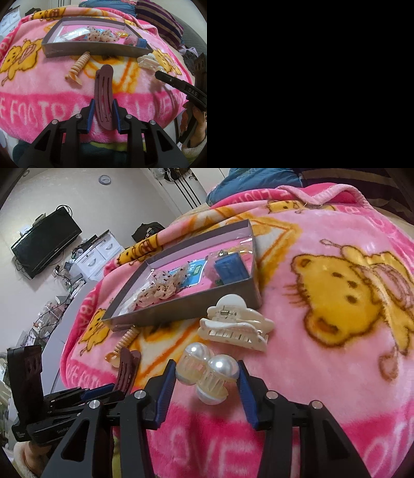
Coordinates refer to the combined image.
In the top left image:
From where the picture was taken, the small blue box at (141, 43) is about 21 centimetres away.
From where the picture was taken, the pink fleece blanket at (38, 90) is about 11 centimetres away.
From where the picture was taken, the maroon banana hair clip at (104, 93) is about 12 centimetres away.
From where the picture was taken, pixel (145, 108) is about 15 centimetres away.
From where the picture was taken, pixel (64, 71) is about 14 centimetres away.
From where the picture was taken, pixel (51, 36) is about 16 centimetres away.
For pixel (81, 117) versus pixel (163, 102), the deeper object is pixel (163, 102).
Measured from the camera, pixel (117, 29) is 31 centimetres away.
